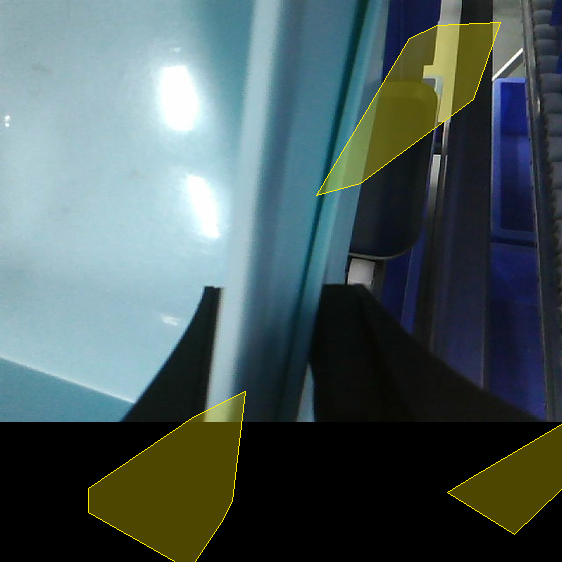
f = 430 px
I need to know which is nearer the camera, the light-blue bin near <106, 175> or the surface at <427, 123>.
The light-blue bin near <106, 175>.
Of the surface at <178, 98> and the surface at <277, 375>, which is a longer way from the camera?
The surface at <178, 98>.
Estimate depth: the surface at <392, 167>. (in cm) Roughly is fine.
Approx. 42 cm.
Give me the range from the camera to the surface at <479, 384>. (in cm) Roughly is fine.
Approx. 29 cm.
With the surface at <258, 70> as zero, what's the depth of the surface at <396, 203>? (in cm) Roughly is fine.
Approx. 34 cm.
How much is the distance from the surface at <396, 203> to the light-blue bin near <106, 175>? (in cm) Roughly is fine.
Approx. 28 cm.
